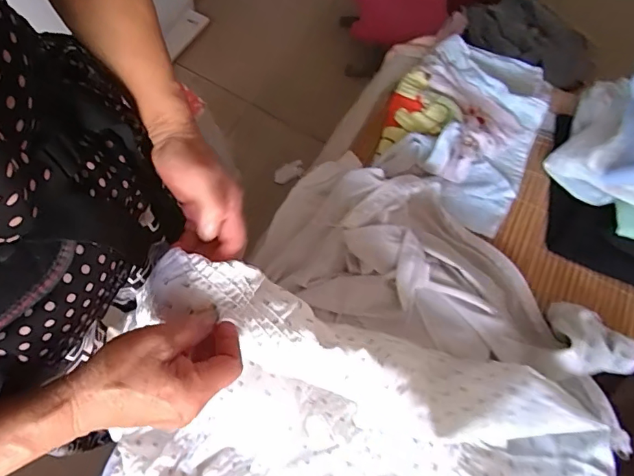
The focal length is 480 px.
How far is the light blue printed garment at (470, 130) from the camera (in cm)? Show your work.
Edges: (526, 63), (458, 222)
Physical size: about 25.5 cm
Size in pixels = sqrt((526 - 458)^2 + (222 - 63)^2) = 173 px
Distance from the camera = focal length * physical size / size in pixels = 480 * 25.5 / 173 = 70.8 cm
